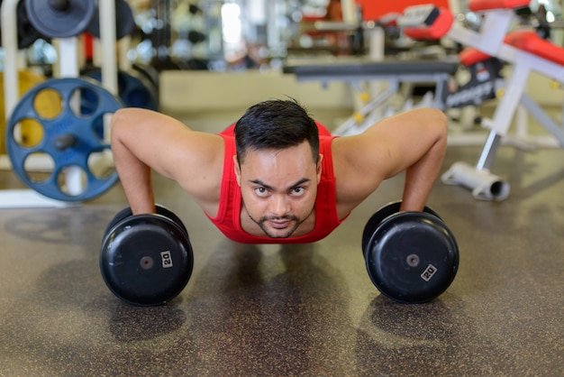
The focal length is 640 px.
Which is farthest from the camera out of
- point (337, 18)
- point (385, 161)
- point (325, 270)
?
point (337, 18)

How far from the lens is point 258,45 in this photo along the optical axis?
6.34 metres

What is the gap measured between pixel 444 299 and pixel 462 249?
15.9 inches

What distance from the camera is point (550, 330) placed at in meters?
1.20

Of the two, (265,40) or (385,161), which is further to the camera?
(265,40)

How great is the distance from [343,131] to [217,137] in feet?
6.98

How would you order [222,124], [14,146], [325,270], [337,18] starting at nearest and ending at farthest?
[325,270]
[14,146]
[222,124]
[337,18]

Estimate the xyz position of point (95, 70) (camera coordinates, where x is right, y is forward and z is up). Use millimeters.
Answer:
(-850, 2908, 535)

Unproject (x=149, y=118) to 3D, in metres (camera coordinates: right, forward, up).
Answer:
(-0.27, 1.29, 0.14)

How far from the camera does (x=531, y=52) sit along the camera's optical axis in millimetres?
2379

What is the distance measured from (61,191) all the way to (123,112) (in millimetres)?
844

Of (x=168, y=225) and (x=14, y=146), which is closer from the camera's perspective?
(x=168, y=225)

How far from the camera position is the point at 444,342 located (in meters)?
1.15

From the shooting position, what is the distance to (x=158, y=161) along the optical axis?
1268mm

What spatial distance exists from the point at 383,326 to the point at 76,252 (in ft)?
2.86

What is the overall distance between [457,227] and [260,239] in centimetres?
81

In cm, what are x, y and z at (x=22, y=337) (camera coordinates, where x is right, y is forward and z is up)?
(-47, 117, -27)

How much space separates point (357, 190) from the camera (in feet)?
4.24

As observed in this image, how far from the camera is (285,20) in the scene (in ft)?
20.7

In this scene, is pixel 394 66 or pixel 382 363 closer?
pixel 382 363

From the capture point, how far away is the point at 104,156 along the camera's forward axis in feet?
9.18

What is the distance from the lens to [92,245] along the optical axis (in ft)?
5.68

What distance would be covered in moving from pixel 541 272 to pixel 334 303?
0.55m
